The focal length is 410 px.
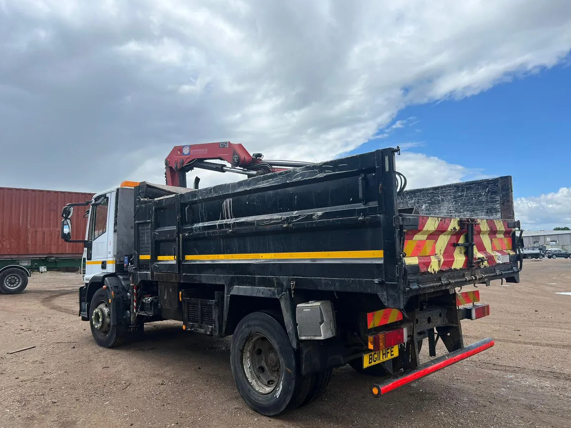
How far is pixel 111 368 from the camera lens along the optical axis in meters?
5.73

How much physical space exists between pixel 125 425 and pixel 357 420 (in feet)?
7.37

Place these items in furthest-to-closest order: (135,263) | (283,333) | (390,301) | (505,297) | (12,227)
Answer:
(12,227) → (505,297) → (135,263) → (283,333) → (390,301)

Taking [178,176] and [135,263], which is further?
[178,176]

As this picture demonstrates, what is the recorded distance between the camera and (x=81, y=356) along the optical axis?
21.0 ft

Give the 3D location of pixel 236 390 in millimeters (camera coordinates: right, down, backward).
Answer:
(-579, 2097, -4805)

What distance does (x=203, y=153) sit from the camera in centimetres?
819

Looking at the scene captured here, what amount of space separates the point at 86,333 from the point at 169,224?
4026 mm

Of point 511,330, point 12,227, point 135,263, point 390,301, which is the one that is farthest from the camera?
point 12,227

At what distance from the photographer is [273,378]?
13.8 feet

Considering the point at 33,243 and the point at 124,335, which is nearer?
the point at 124,335

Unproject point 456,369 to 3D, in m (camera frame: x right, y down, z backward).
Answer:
(2.28, 2.08, -5.41)

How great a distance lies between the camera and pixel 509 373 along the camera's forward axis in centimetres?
518

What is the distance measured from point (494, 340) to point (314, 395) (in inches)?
170

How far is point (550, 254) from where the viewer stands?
151 feet

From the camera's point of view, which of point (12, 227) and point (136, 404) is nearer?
point (136, 404)

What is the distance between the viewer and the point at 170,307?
18.6ft

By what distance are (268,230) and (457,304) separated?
2.31 metres

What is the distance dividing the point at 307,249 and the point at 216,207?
1573 mm

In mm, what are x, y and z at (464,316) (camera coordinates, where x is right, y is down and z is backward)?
(2040, 1171, -4628)

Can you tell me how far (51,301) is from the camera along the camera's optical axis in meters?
13.4

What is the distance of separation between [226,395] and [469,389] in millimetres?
2794

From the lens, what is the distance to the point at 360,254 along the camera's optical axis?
3.42 m
